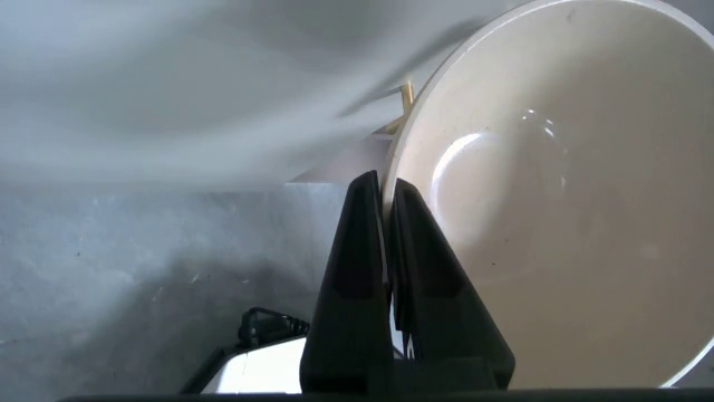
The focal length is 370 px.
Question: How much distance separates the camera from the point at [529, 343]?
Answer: 154 mm

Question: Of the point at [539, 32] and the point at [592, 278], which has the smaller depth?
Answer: the point at [539, 32]

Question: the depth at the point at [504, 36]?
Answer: 125 mm

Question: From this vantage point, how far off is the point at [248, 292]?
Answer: 760 mm

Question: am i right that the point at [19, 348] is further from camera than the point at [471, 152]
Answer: yep

